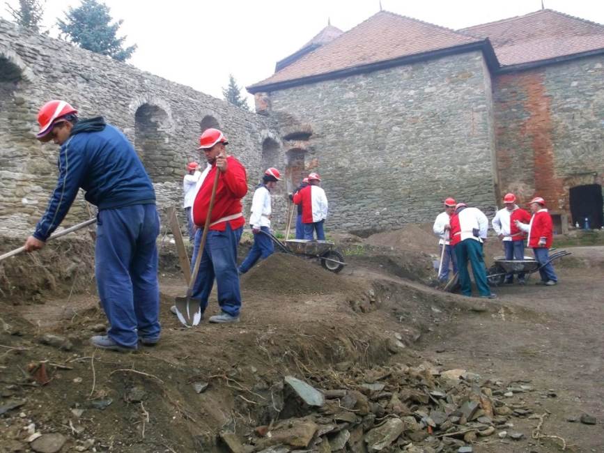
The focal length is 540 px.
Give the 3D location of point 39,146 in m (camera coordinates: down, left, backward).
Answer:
(-1.55, 5.12, -10.55)

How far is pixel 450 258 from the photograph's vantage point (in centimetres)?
1054

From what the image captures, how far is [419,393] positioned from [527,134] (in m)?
17.5

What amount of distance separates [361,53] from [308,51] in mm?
10179

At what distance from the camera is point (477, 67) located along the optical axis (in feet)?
58.3

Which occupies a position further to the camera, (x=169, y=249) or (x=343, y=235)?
(x=343, y=235)

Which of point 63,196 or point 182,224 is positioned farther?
point 182,224

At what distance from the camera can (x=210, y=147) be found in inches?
187

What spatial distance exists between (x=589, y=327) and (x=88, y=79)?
10.7 m

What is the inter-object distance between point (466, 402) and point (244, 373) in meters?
1.76

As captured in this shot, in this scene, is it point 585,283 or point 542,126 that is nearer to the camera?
point 585,283

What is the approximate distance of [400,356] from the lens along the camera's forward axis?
5.79 meters

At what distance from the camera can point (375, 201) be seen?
62.4ft

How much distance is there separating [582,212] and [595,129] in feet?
16.1

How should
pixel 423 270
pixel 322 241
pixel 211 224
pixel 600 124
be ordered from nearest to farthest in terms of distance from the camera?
pixel 211 224
pixel 322 241
pixel 423 270
pixel 600 124

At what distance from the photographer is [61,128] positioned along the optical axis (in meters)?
3.72

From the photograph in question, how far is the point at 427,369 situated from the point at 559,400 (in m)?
1.13

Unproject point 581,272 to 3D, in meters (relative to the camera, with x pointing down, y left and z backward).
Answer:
(1.02, -6.26, -12.13)

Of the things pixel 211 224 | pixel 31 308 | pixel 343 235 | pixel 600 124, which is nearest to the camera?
pixel 211 224

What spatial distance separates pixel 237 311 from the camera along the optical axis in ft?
16.3

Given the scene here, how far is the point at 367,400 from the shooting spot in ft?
13.4

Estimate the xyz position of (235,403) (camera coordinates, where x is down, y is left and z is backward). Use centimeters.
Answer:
(116, 44, -353)

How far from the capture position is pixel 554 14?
73.3 ft
